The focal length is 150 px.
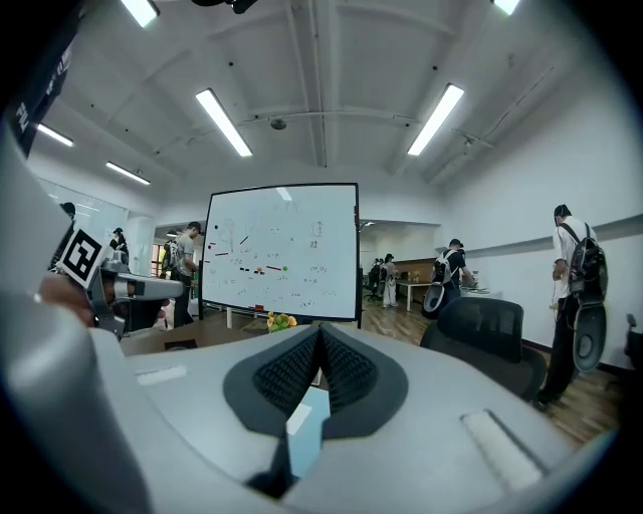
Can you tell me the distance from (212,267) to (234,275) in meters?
0.229

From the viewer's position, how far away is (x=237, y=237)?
1046 millimetres

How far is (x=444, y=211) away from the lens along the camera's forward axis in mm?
2950

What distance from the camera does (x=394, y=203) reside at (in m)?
3.060

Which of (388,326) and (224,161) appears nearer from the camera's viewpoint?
(388,326)

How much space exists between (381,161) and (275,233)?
323.8cm

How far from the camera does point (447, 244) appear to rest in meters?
2.832

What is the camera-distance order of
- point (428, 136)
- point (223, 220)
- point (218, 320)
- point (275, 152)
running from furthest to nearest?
point (275, 152) > point (218, 320) > point (428, 136) > point (223, 220)

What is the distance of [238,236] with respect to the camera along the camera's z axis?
1.045 metres

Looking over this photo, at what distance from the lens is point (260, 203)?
1054mm

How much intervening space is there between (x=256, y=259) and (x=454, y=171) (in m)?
3.982

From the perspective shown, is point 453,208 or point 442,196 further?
point 442,196

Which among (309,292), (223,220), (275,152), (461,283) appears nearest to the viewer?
(309,292)

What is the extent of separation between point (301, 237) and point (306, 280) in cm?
28.5

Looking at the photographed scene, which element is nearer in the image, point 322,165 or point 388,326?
point 388,326

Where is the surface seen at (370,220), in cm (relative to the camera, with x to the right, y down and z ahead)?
(102.4, -66.1, 306.9)

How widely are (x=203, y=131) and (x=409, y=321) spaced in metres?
5.938

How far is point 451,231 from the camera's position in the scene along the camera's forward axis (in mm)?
2727

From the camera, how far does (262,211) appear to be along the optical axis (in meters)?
1.046

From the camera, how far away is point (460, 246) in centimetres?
201.5

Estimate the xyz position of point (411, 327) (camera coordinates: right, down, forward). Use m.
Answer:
(1.737, 1.469, 2.507)

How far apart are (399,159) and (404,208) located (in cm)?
106.0

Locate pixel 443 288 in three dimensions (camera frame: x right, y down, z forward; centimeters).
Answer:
(181.3, 54.8, 187.1)
